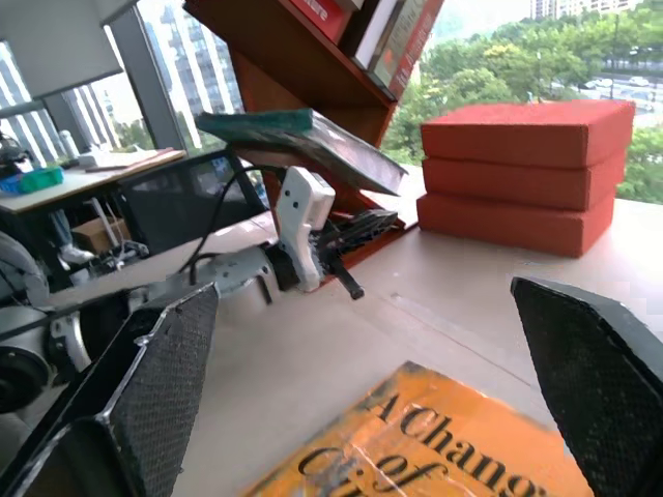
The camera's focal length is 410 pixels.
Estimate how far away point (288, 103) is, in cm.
63.2
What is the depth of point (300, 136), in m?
0.394
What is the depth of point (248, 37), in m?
0.509
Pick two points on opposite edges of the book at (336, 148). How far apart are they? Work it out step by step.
Real size ≈ 20.7 cm
Endpoints: (234, 114), (408, 173)
Size in the image = √((408 - 234)² + (173 - 114)²) = 184 px
